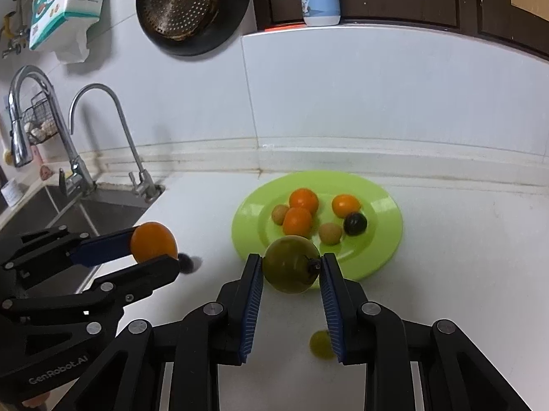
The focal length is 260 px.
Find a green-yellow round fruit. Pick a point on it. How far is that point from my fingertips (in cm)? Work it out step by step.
Where the fingertips would meet: pixel (292, 262), depth: about 12.9 cm
Green-yellow round fruit: pixel (292, 270), depth: about 10.7 cm
Ahead = object depth - fingertip depth = 10.7 - 12.9 = -2.2 cm
Right of the fingertips: about -0.1 cm
Down from the fingertips: about -0.3 cm
Straight-line distance = sqrt(ahead^2 + right^2 + down^2) = sqrt((-2.2)^2 + (-0.1)^2 + (-0.3)^2) = 2.2 cm
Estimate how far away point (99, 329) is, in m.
0.069
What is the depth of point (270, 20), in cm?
37.8
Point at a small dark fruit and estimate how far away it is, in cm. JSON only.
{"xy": [184, 263], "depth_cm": 28.1}
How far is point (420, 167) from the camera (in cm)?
39.6
